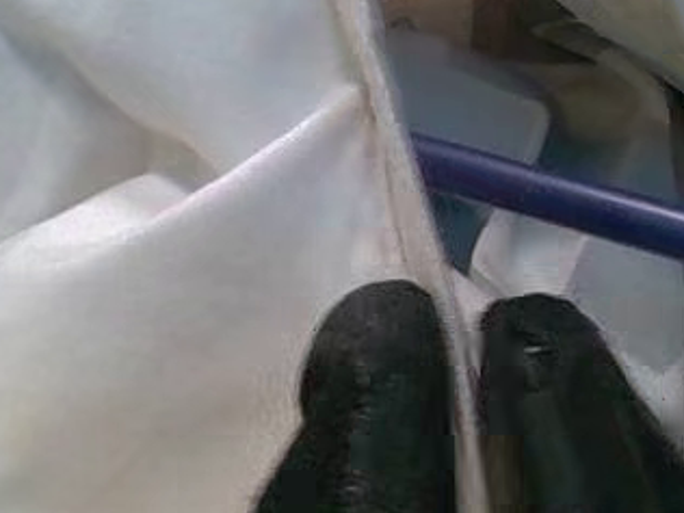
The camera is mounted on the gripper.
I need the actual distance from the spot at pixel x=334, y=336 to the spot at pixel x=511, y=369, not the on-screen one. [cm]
1.8 cm
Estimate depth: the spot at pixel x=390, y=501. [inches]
2.5 in
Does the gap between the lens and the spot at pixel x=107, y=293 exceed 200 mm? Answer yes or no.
No
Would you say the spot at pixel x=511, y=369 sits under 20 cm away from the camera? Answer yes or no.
Yes
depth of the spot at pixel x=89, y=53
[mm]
136 mm
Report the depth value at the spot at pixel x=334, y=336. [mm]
86 mm
